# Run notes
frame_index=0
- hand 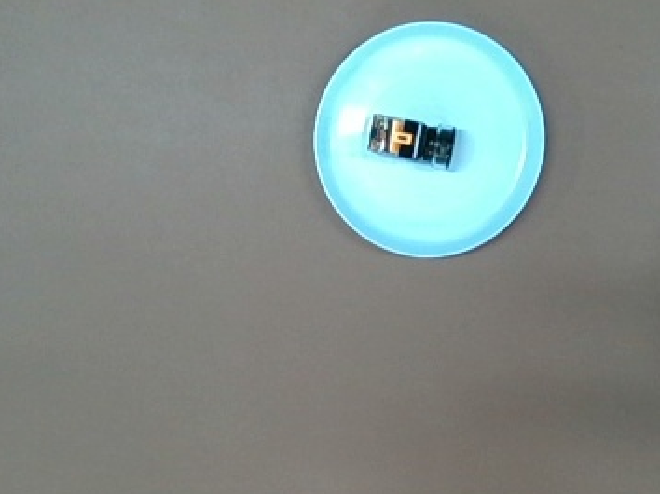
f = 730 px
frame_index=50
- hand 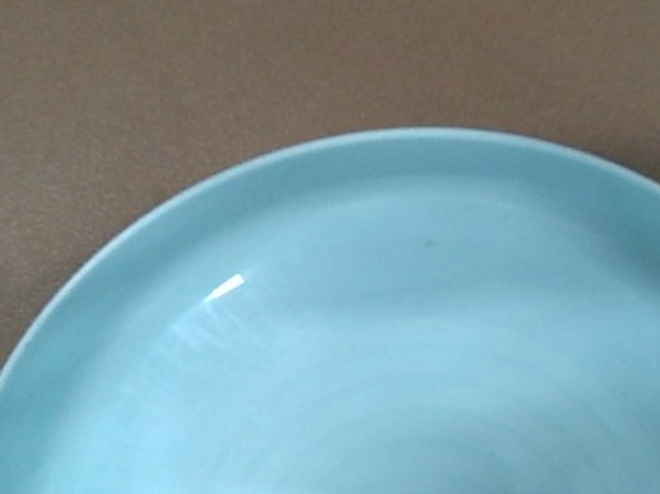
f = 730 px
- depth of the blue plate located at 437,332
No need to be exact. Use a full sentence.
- The blue plate located at 437,332 lies at roughly 143 millimeters from the camera.
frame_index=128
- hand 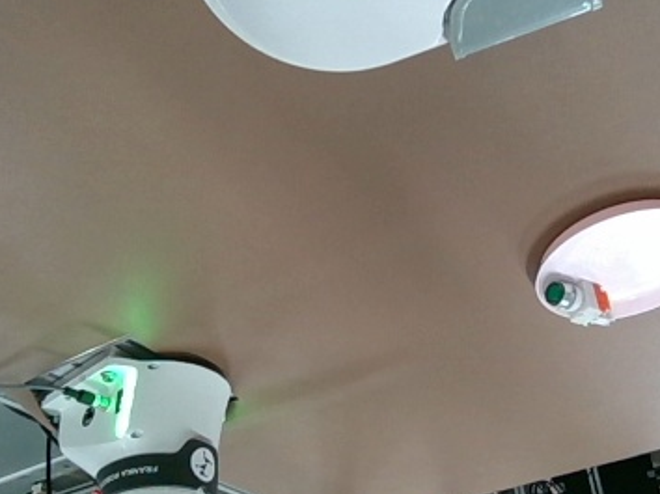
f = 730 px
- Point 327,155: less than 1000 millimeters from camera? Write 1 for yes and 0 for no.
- 1
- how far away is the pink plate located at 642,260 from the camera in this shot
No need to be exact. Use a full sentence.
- The distance from the camera to the pink plate located at 642,260 is 679 millimeters.
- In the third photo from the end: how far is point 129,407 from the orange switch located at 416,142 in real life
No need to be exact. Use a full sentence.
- From the orange switch located at 416,142 to point 129,407 it is 350 millimeters.
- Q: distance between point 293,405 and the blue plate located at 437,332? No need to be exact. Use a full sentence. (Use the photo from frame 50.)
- From point 293,405 to the blue plate located at 437,332 it is 33 millimeters.
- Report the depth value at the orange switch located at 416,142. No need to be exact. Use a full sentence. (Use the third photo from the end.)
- The orange switch located at 416,142 sits 569 millimeters from the camera.
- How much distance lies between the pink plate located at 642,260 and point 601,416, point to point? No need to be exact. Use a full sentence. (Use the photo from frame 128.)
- The distance separating the pink plate located at 642,260 and point 601,416 is roughly 383 millimeters.
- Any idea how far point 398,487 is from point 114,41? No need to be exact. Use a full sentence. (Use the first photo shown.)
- Between point 398,487 and point 114,41, the distance is 453 millimeters.
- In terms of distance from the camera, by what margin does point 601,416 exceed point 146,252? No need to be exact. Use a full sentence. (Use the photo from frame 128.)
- Seen from the camera, point 601,416 lies further off than point 146,252 by about 323 millimeters.
